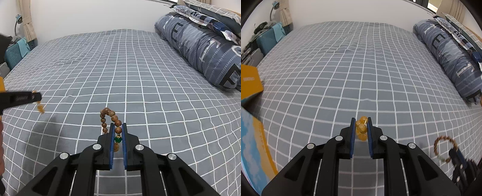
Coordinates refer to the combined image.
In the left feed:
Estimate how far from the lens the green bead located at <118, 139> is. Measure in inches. Looks like 4.5 in.
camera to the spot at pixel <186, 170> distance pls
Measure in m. Roughly 0.043 m from the viewpoint.
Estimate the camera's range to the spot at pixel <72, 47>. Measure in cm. The camera is 72.3 cm from the spot at pixel <72, 47>.
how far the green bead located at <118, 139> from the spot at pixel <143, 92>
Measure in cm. Roughly 22.4 cm in a straight line.
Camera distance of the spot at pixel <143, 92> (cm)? About 31.6 cm.
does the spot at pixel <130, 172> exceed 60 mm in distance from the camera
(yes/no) yes
